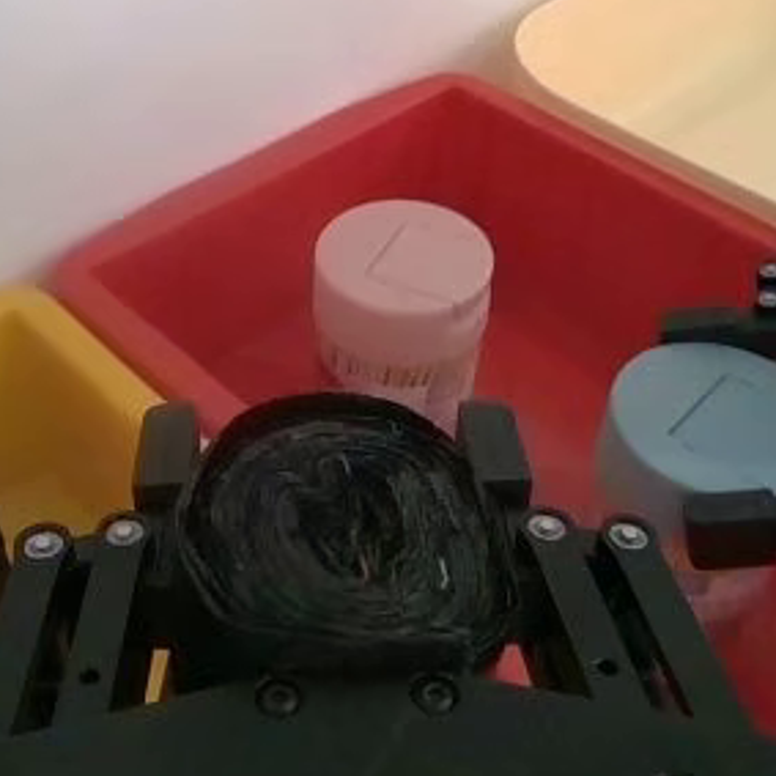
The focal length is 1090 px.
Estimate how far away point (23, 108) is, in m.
0.287
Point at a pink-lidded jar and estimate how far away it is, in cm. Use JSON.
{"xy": [404, 267], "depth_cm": 29.0}
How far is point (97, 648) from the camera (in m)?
0.134
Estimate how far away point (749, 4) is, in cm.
52.3
